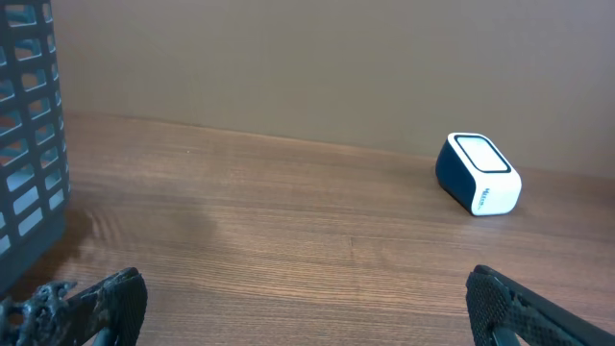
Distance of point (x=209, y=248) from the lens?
about 33.2 centimeters
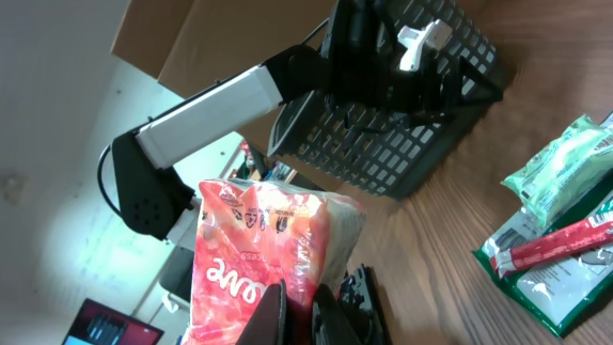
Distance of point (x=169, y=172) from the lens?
about 43.5 centimeters
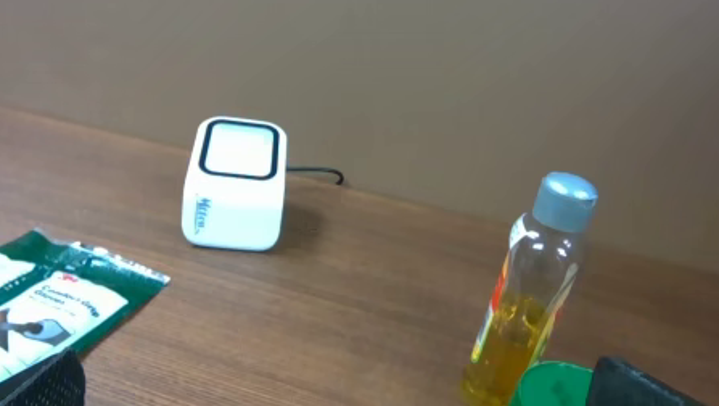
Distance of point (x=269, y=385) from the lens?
about 34.2 centimeters
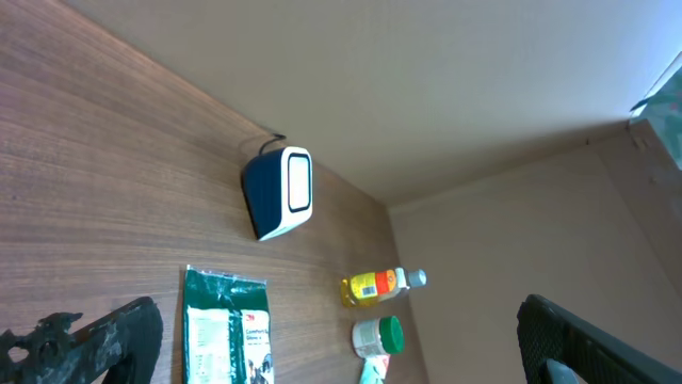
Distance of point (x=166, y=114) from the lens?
about 40.7 centimeters
